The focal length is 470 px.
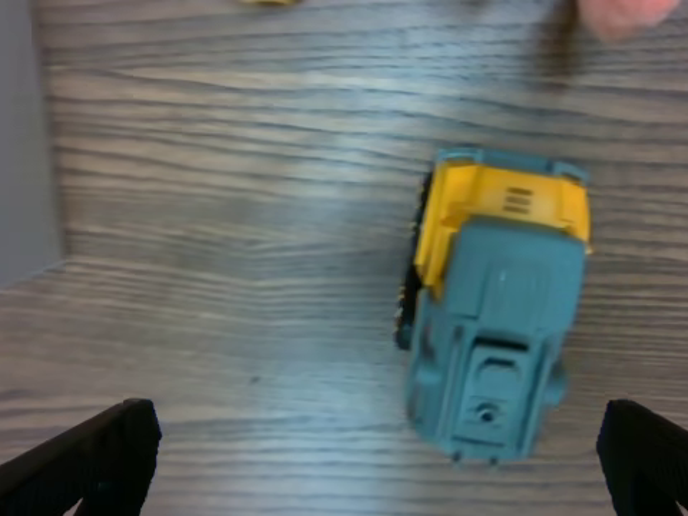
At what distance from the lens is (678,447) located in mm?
68

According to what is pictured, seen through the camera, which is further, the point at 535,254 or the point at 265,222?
the point at 265,222

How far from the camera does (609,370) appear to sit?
204 mm

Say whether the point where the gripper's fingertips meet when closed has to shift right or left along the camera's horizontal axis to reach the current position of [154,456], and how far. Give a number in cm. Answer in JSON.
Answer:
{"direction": "left", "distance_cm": 4.5}

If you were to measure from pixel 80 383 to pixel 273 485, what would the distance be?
116 millimetres

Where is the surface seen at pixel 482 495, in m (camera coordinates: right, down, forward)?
(0.071, 0.121, 0.233)

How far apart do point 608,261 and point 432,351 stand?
0.323 ft

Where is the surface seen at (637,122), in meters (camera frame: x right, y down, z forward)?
(0.116, -0.054, 0.176)

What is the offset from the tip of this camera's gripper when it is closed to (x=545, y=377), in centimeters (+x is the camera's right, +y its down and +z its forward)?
(5.6, 0.2, 4.3)

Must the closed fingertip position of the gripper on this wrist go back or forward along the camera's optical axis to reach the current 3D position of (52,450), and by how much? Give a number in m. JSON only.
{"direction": "back", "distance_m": 0.022}

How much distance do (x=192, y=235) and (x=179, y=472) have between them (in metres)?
0.135

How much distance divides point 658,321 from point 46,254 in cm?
27.9

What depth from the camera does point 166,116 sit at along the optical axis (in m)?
0.207

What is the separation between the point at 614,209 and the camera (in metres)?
0.186

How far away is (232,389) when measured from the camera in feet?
0.786

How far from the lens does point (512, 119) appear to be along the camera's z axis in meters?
0.184

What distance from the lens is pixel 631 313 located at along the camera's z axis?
19.6 cm

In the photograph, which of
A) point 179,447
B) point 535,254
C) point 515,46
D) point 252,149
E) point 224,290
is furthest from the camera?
point 179,447

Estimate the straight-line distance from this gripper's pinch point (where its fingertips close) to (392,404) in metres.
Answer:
0.139

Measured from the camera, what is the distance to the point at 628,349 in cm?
20.0

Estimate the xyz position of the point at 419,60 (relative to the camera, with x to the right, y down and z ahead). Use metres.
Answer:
(0.030, -0.079, 0.184)

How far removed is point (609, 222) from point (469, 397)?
10.3cm

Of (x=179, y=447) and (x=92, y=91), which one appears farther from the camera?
(x=179, y=447)

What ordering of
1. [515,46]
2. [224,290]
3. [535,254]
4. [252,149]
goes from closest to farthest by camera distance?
[535,254] → [515,46] → [252,149] → [224,290]

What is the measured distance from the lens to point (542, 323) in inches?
5.30

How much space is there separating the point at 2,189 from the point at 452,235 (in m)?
0.181

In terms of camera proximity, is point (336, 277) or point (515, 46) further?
point (336, 277)
